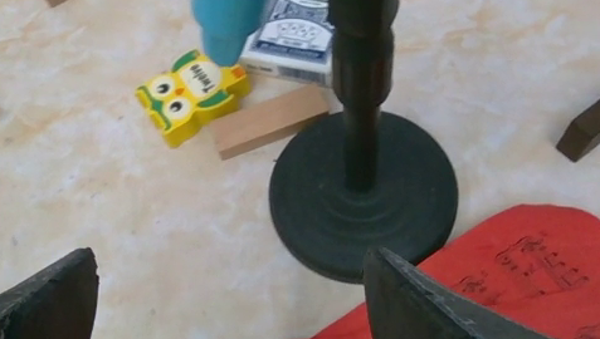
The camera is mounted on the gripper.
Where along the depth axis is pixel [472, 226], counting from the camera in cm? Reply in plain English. Looks like 31.9 cm.
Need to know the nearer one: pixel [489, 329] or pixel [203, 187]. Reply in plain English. Pixel [489, 329], it seems.
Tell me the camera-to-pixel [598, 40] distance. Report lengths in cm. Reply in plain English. 37.2 cm, roughly.
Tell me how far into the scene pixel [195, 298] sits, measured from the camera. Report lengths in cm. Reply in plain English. 31.3 cm or so.
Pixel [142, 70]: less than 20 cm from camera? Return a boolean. false
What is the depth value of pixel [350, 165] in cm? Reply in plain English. The depth is 29.3 cm.
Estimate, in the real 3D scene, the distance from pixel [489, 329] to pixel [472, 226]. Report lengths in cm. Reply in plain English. Approximately 23.5 cm.
